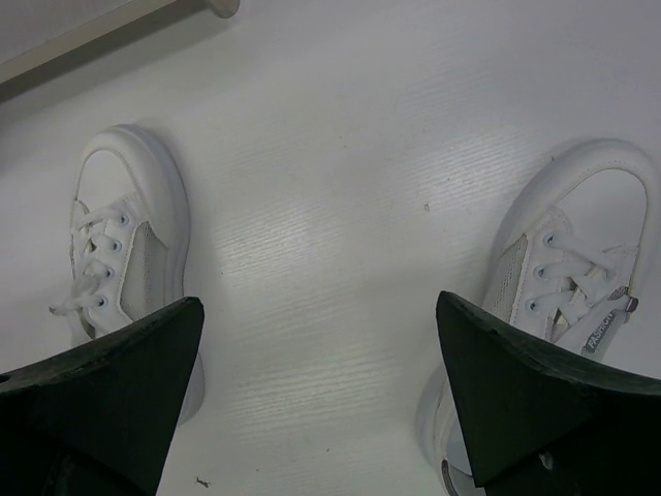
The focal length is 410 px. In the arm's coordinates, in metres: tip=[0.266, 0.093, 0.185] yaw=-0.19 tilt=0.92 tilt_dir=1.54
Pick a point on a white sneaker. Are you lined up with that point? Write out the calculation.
White sneaker: at (129, 214)
Where the gripper would land if it went straight down: (372, 282)
Gap right in the image ~ -0.174 m
Gap up in the image ~ 0.053 m
Image right, in the arm's axes = (cos(yaw), sin(yaw)) = (cos(-0.19), sin(-0.19)) = (0.982, -0.189)
Image up, in the arm's axes = (-sin(yaw), cos(yaw)) = (0.189, 0.982)
Move = gap right * image right + gap up * image up = -0.174 * (0.982, -0.189) + 0.053 * (0.189, 0.982) = (-0.161, 0.085) m
New position = tip + move = (0.266, 0.093) + (-0.161, 0.085) = (0.105, 0.178) m
Distance to move = sqrt((-0.161)**2 + 0.085**2) = 0.182 m
Lined up (within 0.02 m)? 0.182 >= 0.02, so no
